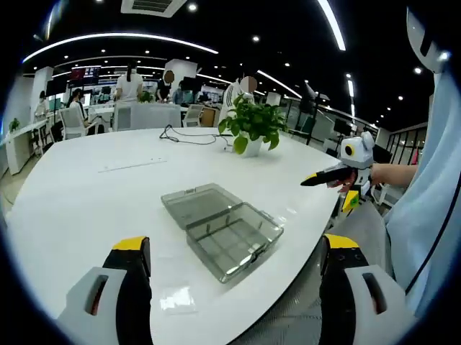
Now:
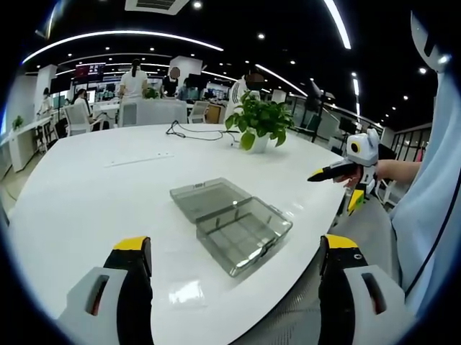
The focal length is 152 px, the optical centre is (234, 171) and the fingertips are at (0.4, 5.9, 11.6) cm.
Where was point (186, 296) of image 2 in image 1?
[177, 302]
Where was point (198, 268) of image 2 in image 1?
[188, 274]
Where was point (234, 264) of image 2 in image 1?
[223, 272]
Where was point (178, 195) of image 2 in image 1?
[170, 201]
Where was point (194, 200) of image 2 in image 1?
[185, 206]
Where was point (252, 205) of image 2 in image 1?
[243, 211]
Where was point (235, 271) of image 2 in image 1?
[224, 277]
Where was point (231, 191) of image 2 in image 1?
[222, 197]
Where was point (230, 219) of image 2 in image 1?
[220, 225]
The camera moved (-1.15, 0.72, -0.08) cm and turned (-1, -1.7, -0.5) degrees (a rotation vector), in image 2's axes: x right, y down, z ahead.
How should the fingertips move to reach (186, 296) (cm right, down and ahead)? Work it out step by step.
Same point in image 1: (177, 302)
Lens distortion: too large to triangulate
Estimated depth ≈ 15.6 cm
Right of the camera ≈ -6.9 cm
Down from the camera ≈ 18.0 cm
Offset = (right, down, depth) − fingertips = (-6.9, 18.0, 15.6) − (0.4, 5.9, 11.6) = (-7.3, 12.1, 4.0) cm
Between the fingers? no
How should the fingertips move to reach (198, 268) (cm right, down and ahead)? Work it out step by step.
Same point in image 1: (188, 274)
Lens distortion: too large to triangulate
Estimated depth ≈ 20.6 cm
Right of the camera ≈ -5.8 cm
Down from the camera ≈ 15.7 cm
Offset = (right, down, depth) − fingertips = (-5.8, 15.7, 20.6) − (0.4, 5.9, 11.6) = (-6.2, 9.8, 9.0) cm
Between the fingers? no
